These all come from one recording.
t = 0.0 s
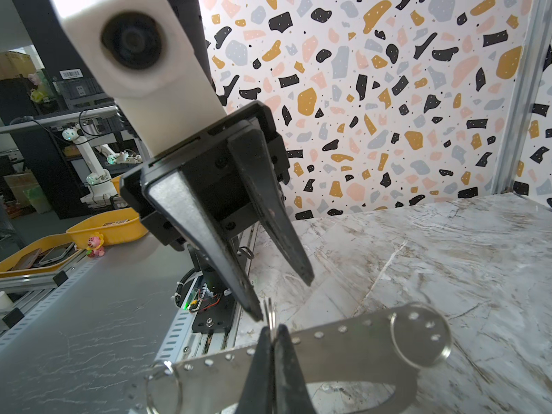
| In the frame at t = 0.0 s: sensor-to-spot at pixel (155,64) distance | 10.1 centimetres |
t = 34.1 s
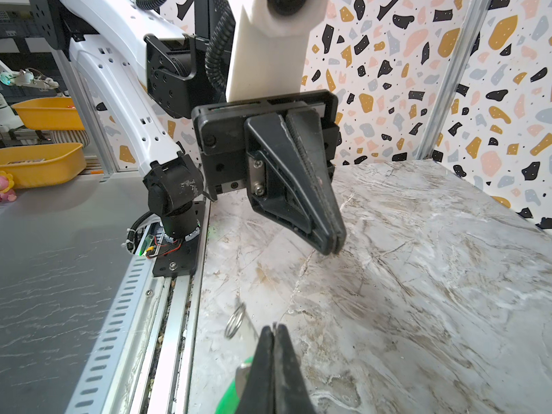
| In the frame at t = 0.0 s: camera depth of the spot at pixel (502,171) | 66.0 centimetres |
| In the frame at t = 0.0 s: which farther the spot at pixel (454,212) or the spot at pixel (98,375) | The spot at pixel (454,212) |
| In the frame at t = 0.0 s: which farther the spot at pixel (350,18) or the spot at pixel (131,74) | The spot at pixel (350,18) |
